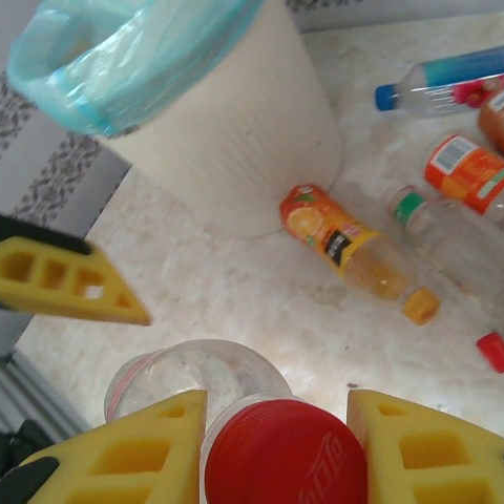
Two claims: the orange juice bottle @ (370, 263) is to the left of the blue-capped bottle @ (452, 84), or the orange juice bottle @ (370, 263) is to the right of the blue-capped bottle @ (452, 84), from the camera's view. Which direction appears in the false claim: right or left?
right
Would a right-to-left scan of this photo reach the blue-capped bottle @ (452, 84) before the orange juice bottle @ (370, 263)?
yes
